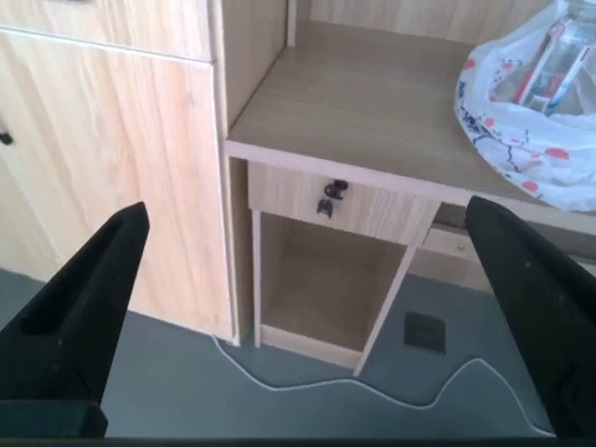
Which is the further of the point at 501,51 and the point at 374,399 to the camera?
the point at 374,399

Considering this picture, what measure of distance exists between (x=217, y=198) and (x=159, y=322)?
1.843 feet

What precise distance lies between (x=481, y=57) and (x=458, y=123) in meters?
0.092

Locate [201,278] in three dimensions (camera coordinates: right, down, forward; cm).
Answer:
(-19.7, 11.4, 82.2)

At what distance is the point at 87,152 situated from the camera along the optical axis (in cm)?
64.8

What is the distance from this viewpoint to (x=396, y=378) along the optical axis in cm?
103.1

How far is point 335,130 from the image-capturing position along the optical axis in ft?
1.977

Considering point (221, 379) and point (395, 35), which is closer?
point (395, 35)

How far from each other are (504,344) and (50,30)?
1.200 metres

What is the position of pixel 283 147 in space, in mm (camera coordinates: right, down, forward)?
(-20, -104, 567)

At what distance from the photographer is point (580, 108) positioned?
2.058 feet

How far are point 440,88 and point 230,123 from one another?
1.180 feet

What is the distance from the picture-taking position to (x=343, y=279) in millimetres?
1068

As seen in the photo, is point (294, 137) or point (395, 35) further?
point (395, 35)

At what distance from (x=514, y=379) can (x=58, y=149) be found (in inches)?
45.03

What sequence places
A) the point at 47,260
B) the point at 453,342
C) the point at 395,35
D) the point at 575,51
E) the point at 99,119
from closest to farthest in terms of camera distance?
1. the point at 575,51
2. the point at 99,119
3. the point at 395,35
4. the point at 47,260
5. the point at 453,342

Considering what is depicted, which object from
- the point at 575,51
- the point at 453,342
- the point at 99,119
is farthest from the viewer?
the point at 453,342

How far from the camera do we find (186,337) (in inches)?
41.02

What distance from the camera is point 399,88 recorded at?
69.1 cm

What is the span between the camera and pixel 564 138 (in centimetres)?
51.2

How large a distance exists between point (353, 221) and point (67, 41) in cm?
46.8

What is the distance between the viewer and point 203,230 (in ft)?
2.339

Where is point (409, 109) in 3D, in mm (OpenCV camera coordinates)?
(171, -175, 651)
